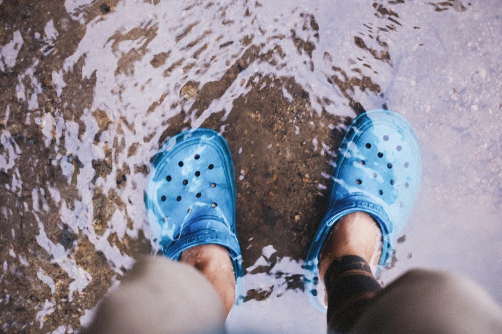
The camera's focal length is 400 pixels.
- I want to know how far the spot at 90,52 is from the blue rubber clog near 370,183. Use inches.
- 16.3in
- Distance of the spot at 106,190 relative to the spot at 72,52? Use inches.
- 7.3in
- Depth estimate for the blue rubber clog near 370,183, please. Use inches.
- 21.7in
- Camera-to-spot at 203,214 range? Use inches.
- 21.4in
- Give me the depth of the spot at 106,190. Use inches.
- 20.9in
